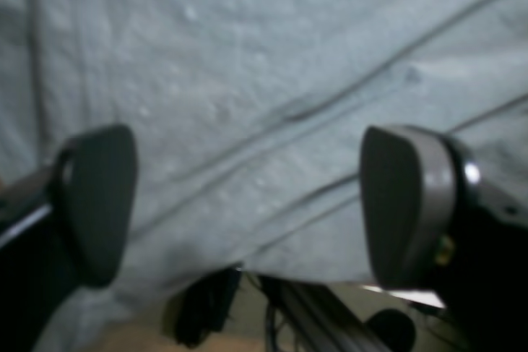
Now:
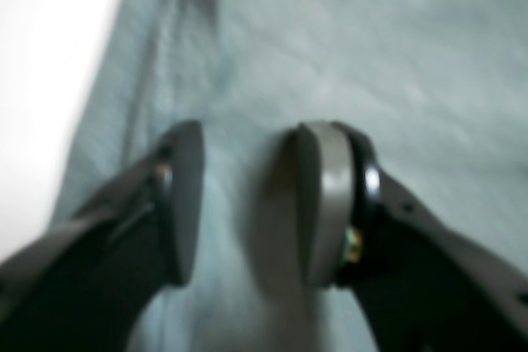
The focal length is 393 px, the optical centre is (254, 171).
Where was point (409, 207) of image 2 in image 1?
on the gripper
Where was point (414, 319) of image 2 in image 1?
on the gripper
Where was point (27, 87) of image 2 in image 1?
out of view
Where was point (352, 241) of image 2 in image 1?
moved
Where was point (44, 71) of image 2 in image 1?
out of view
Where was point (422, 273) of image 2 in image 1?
on the gripper
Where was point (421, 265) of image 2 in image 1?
on the gripper
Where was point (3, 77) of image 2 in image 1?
out of view
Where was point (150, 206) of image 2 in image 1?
on the gripper
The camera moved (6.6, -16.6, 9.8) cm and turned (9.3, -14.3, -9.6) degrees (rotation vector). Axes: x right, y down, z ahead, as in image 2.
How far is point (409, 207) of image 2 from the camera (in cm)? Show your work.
In image 1: it moves with the camera, so can't triangulate
Estimated depth ≈ 8.6 cm
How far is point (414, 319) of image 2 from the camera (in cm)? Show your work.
In image 1: it moves with the camera, so can't triangulate
Estimated depth ≈ 7.7 cm
